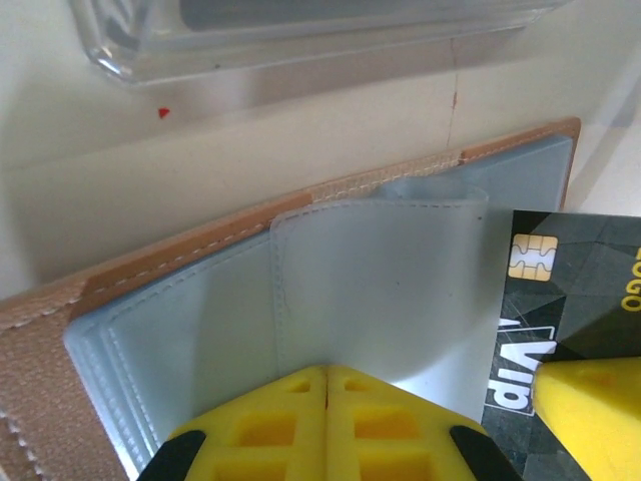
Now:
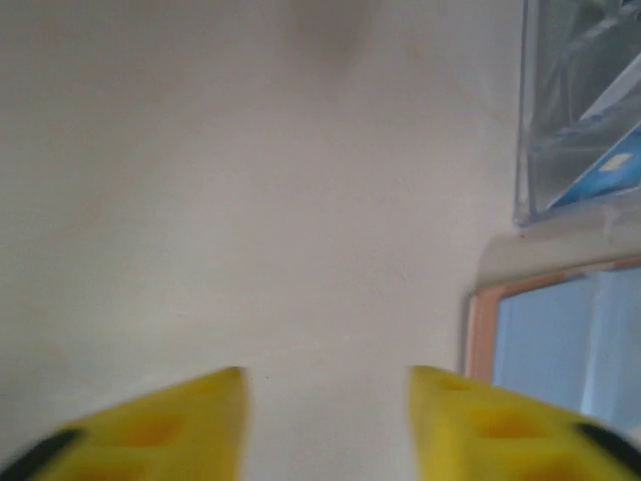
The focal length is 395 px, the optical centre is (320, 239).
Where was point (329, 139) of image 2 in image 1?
out of view
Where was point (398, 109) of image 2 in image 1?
out of view
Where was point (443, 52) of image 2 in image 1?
out of view
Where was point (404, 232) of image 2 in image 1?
out of view
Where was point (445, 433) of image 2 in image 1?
on the gripper
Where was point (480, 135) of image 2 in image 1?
out of view
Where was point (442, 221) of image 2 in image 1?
out of view
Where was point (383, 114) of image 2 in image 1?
out of view
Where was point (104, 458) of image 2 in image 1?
on the gripper
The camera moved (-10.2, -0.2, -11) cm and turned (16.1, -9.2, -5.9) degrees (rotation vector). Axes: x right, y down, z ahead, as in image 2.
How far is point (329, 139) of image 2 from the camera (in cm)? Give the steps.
In image 1: out of view, so can't triangulate
Depth by eye: about 12.7 cm
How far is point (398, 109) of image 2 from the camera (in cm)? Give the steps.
In image 1: out of view, so can't triangulate
Depth by eye: about 13.6 cm
